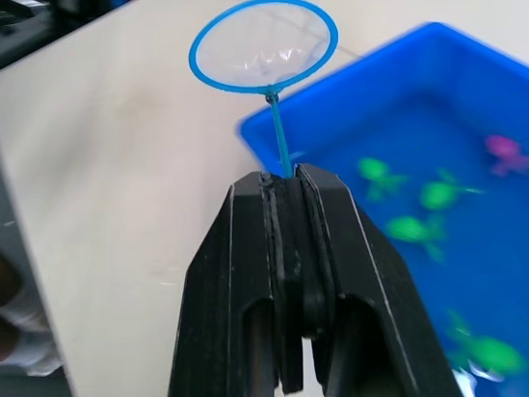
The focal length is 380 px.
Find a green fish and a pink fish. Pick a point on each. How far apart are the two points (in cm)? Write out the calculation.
Green fish: at (373, 170), depth ≈ 30.6 cm
Pink fish: at (506, 148), depth ≈ 28.6 cm
Difference in the image plane ≈ 9.8 cm
Depth difference = 30.6 - 28.6 = 2.0 cm
Straight-line distance = √(difference in the image plane² + depth difference²) = √(9.8² + 2.0²) = 10.0 cm
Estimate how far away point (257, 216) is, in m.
0.070
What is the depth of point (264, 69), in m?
0.187
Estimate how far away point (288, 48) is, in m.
0.189
